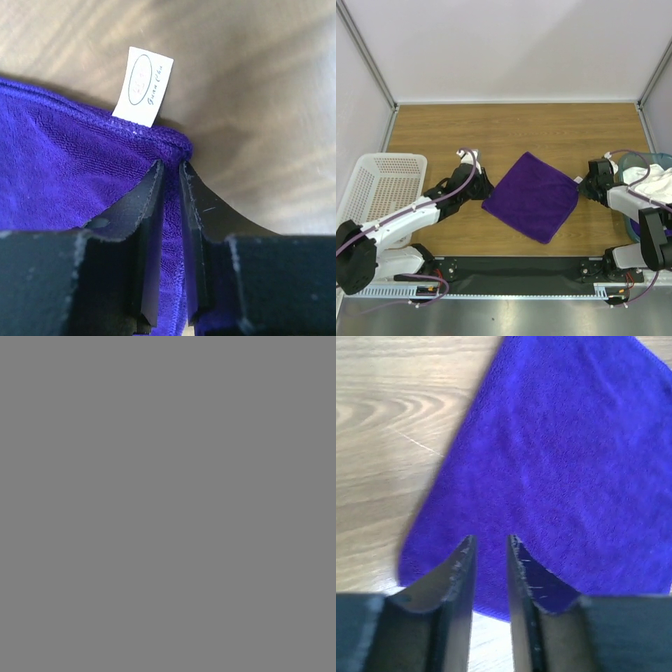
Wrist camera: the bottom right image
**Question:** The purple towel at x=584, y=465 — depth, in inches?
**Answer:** Roughly 11.0 in.

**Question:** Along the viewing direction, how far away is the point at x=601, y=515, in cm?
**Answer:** The depth is 28.9 cm.

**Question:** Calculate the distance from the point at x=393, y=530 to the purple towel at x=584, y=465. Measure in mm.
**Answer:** ~174 mm

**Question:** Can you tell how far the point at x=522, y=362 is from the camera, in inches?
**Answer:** Roughly 9.9 in.

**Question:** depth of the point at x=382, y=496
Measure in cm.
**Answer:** Close to 21.2 cm.

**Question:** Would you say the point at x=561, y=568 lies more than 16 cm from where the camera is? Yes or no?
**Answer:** Yes

